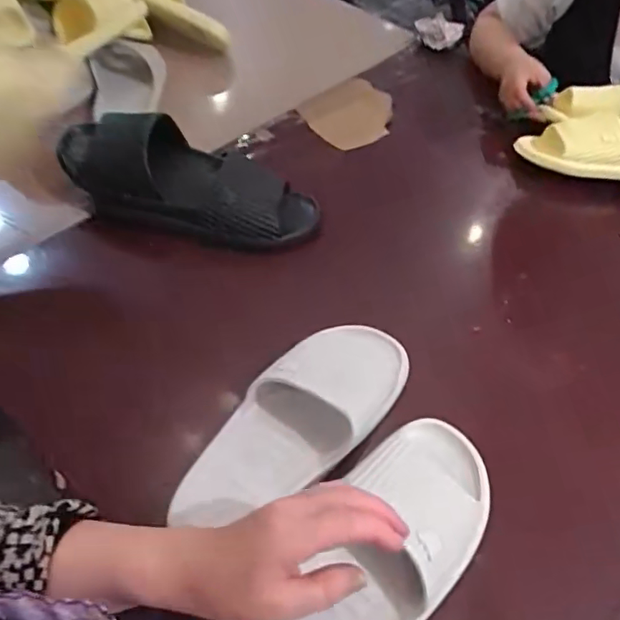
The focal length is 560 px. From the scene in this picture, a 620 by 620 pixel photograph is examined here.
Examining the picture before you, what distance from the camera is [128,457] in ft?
2.53

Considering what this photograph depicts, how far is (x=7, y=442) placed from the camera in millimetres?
741

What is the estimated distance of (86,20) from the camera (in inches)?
30.75

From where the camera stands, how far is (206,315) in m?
0.73

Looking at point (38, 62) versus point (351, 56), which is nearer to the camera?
point (38, 62)

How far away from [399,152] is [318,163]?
140mm

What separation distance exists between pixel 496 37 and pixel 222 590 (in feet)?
3.54

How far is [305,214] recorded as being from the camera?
0.70m

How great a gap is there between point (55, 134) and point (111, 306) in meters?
0.22

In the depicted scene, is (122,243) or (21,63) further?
(122,243)

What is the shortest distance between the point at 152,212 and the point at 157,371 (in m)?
0.20

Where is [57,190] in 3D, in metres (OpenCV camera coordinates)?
(-0.315, -0.149, 0.703)

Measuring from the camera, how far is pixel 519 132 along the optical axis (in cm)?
89.3

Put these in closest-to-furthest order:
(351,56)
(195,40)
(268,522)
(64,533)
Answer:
(268,522), (64,533), (195,40), (351,56)

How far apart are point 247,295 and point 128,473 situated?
30.3cm

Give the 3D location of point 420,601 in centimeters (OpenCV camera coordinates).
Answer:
(8.4, 22.0, 42.6)

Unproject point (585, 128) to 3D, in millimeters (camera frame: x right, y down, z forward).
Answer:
(403, -265, 822)

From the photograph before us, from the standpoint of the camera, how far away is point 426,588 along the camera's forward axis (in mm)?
418

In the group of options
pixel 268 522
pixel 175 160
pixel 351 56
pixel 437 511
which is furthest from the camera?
pixel 351 56

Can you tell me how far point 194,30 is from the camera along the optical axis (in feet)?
3.18

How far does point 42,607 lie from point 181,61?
0.85 m

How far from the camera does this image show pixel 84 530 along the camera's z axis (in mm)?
391
